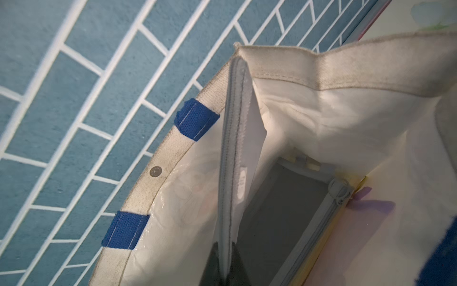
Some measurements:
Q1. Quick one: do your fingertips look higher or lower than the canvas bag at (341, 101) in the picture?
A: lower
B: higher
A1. A: lower

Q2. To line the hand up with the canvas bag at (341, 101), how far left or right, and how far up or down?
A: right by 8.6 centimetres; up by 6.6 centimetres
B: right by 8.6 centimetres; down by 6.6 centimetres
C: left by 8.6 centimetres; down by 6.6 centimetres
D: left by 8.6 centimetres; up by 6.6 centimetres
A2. A: right by 8.6 centimetres; up by 6.6 centimetres

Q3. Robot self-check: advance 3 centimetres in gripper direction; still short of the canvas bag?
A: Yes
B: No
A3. A: Yes

